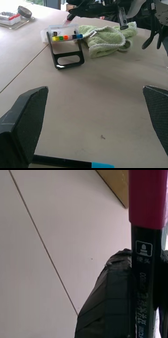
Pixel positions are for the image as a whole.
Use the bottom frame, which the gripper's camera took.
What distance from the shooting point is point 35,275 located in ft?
0.851

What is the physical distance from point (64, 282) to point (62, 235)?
0.069 metres

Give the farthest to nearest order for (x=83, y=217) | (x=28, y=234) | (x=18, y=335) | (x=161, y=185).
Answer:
(x=83, y=217)
(x=28, y=234)
(x=18, y=335)
(x=161, y=185)

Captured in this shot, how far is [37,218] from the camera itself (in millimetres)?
306

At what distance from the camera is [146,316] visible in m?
0.088

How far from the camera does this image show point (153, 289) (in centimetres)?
8.0

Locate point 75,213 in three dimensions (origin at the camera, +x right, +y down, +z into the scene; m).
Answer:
(-0.013, -0.062, 0.368)

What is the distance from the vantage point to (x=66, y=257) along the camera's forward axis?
304mm

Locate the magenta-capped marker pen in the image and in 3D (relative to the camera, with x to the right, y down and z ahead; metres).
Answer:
(151, 184), at (0.018, -0.019, 0.063)

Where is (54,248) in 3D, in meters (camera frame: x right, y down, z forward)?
(-0.034, -0.007, 0.298)

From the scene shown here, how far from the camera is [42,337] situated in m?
0.228

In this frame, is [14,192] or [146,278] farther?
[14,192]

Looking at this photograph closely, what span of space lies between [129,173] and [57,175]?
34.9cm

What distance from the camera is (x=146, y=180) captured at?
0.063 meters

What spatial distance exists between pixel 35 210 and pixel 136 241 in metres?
0.254

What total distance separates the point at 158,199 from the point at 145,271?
0.025m

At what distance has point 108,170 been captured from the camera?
1.484 ft

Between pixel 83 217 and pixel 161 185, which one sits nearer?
pixel 161 185
